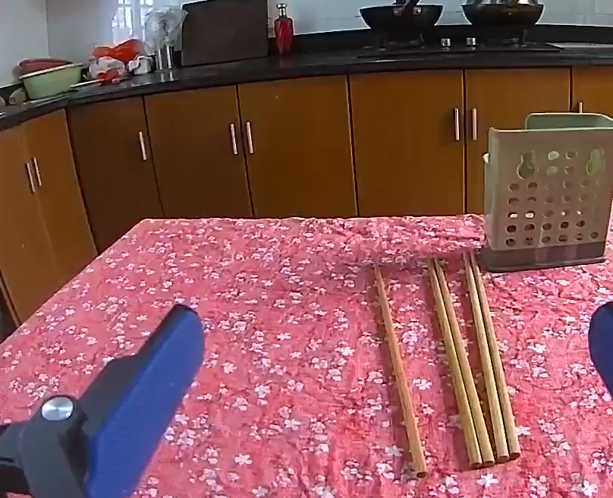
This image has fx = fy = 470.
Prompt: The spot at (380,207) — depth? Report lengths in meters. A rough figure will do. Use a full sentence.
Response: The camera sees the spot at (380,207) at a depth of 1.59m.

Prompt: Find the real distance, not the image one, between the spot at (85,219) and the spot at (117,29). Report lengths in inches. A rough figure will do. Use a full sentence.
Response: A straight line from the spot at (85,219) to the spot at (117,29) would be 38in long.

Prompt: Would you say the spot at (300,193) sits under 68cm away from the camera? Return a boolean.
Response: false

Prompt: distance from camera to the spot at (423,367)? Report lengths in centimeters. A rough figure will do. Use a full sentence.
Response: From where the picture was taken, the spot at (423,367) is about 32cm away.

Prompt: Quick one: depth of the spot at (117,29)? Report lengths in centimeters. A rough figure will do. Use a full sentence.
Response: The spot at (117,29) is at a depth of 203cm.

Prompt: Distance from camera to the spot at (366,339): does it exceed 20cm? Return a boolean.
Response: true

